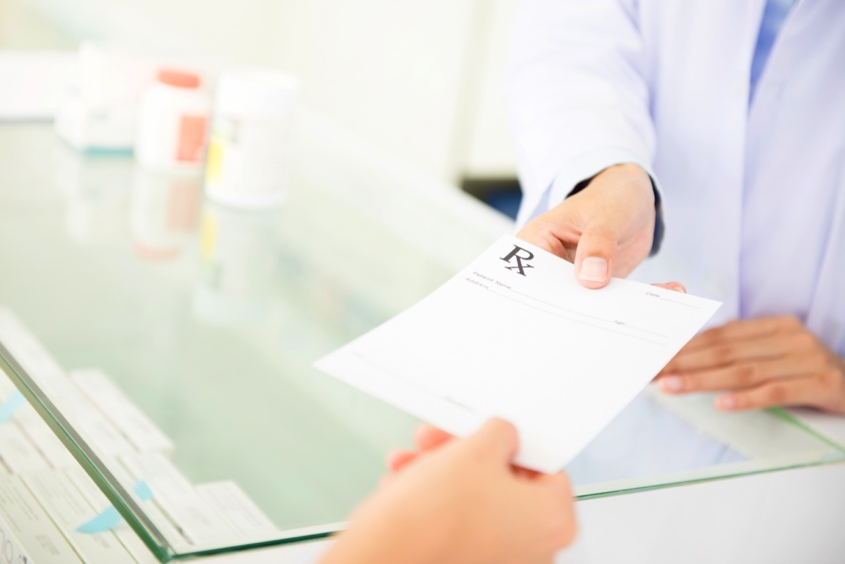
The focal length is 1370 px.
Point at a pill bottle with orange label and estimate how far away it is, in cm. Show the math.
Position in the image: (173, 123)
Opposite edges: (167, 170), (180, 71)
Size in pixels = sqrt((180 - 167)**2 + (170 - 71)**2) = 100 px
Actual size ~ 7.1 cm
Depth = focal length * actual size / size in pixels = 1370 * 7.1 / 100 = 97.3 cm
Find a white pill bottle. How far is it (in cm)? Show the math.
Position in the image: (251, 138)
Opposite edges: (241, 207), (261, 68)
Size in pixels = sqrt((261 - 241)**2 + (207 - 68)**2) = 140 px
Actual size ~ 9.5 cm
Depth = focal length * actual size / size in pixels = 1370 * 9.5 / 140 = 93.0 cm
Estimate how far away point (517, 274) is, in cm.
67.8
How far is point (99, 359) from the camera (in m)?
0.756
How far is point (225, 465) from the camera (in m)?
0.671
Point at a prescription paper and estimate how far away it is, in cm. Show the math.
Position in the image: (521, 351)
Opposite edges: (318, 367), (717, 306)
Size in pixels = sqrt((717 - 318)**2 + (367 - 306)**2) = 404 px
Actual size ~ 18.4 cm
Depth = focal length * actual size / size in pixels = 1370 * 18.4 / 404 = 62.4 cm
